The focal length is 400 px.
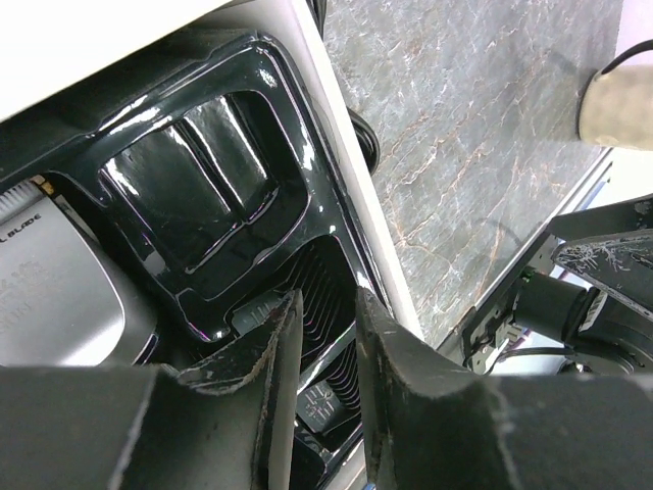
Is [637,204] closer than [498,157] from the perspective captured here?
Yes

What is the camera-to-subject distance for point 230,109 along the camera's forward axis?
0.385ft

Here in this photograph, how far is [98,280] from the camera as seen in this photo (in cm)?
10.9

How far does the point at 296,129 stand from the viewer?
124 mm

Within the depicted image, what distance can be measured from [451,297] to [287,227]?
0.834 feet

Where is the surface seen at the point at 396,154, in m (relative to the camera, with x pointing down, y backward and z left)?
(-0.057, -0.247, -0.040)

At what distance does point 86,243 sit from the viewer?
10.6 cm

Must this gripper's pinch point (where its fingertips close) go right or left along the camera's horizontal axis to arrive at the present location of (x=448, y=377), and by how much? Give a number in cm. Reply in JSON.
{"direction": "right", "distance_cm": 2.2}

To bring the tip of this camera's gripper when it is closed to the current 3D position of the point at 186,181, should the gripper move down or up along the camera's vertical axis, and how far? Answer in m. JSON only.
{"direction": "up", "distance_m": 0.038}

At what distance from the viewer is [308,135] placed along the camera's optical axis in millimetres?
128

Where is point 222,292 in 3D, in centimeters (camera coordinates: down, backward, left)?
(1.5, -13.0, 3.6)

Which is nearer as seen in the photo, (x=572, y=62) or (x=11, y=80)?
(x=11, y=80)

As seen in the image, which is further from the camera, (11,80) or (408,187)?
(408,187)

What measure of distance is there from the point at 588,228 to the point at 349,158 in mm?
245

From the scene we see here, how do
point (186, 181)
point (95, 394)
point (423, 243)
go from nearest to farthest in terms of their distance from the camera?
point (95, 394) < point (186, 181) < point (423, 243)

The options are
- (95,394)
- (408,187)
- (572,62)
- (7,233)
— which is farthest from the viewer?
(572,62)

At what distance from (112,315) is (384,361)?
79 mm

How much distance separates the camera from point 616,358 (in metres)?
0.345

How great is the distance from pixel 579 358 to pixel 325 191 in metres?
0.357

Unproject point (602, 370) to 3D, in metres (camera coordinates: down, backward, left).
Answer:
(0.112, -0.358, -0.245)

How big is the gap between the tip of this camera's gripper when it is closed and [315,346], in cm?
3.4

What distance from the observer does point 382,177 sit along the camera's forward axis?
0.244 meters

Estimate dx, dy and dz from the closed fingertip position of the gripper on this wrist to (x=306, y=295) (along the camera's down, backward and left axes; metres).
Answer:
(0.001, -0.009, 0.009)

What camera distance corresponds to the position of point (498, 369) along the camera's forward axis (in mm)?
486

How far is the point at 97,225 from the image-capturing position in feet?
0.357

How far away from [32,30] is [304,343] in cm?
13.2

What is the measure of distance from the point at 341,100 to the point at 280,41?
0.085ft
